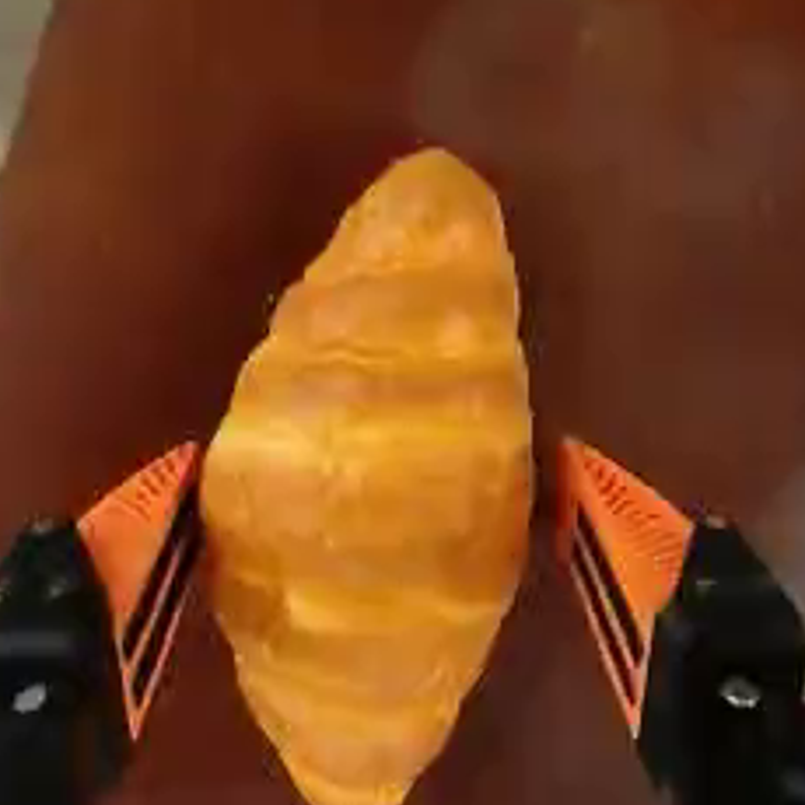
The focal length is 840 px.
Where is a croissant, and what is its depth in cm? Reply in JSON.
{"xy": [365, 495], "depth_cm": 15.2}
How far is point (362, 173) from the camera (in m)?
0.19
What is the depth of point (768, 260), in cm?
19.0
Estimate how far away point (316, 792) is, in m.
0.18
